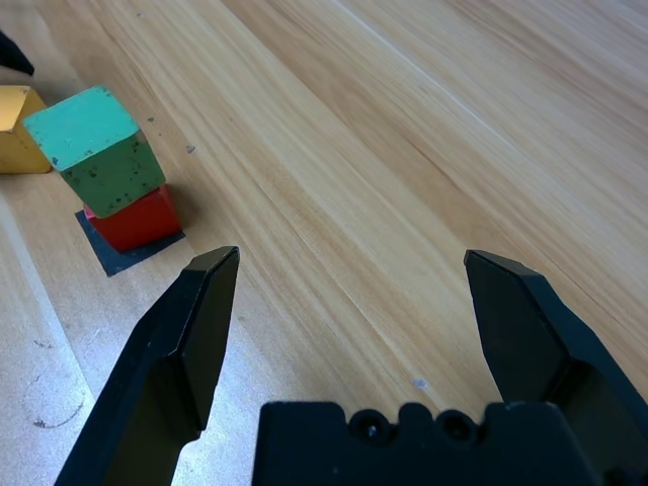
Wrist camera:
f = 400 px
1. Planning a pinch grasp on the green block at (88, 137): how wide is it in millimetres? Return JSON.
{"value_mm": 38}
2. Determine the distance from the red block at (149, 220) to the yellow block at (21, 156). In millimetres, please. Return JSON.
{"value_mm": 104}
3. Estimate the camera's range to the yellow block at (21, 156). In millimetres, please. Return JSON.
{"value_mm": 247}
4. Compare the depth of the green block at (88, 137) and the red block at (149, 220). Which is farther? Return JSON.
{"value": "red block"}
